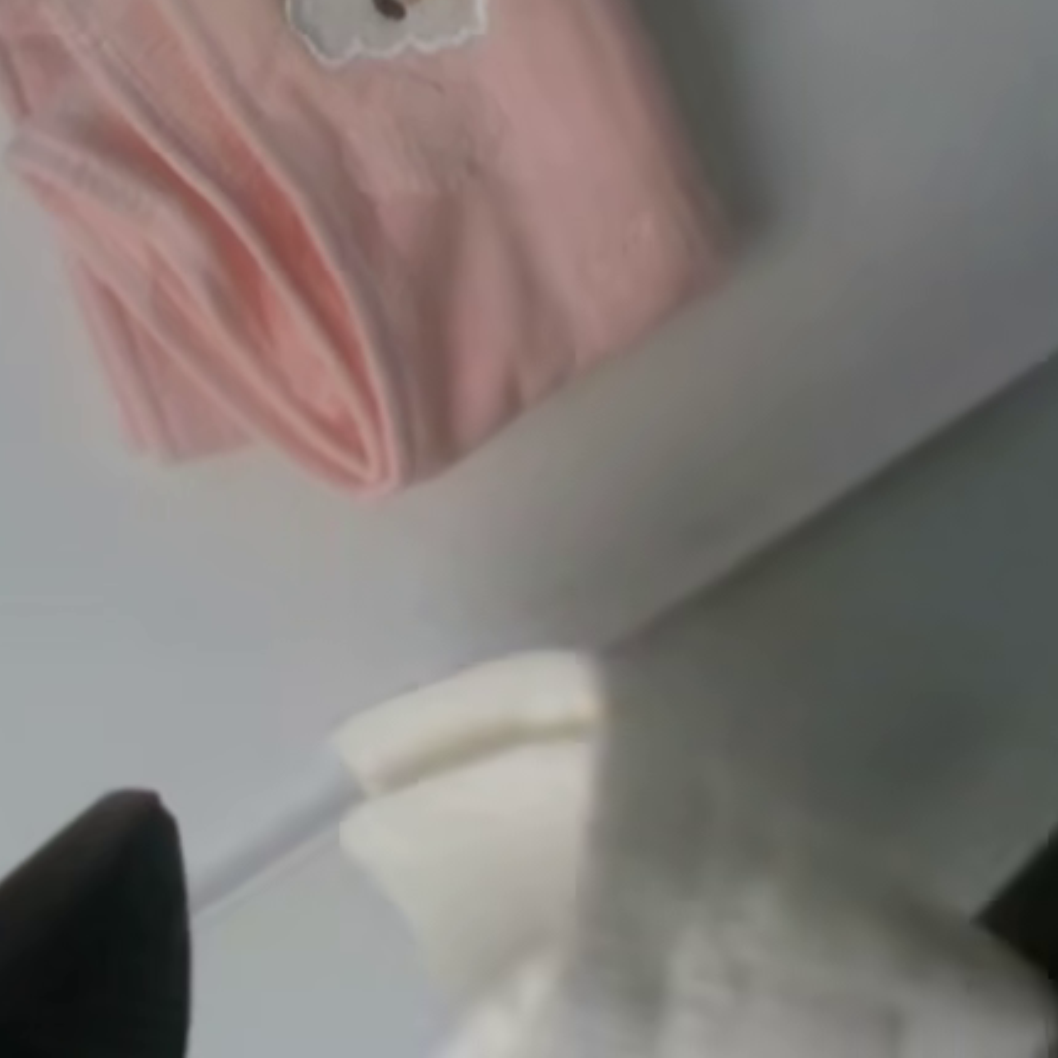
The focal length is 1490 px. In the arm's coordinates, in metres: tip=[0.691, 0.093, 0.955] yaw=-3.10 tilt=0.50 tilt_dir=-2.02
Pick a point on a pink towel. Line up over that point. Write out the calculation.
Pink towel: pixel (318, 198)
Spot straight below the gripper: (358, 647)
Error right in the picture ~ -0.014 m
Error up in the picture ~ 0.084 m
Picture right, in the arm's axes = (cos(yaw), sin(yaw)) = (cos(-3.10), sin(-3.10)) = (-0.999, -0.042)
Picture up, in the arm's axes = (-sin(yaw), cos(yaw)) = (0.042, -0.999)
Move = error right * picture right + error up * picture up = -0.014 * (-0.999, -0.042) + 0.084 * (0.042, -0.999) = (0.018, -0.083) m
New position = tip + move = (0.691, 0.093) + (0.018, -0.083) = (0.709, 0.010) m
Length of the move = sqrt(0.018**2 + (-0.083)**2) = 0.085 m
Lined up before the move (within 0.02 m)? 0.085 >= 0.02, so no
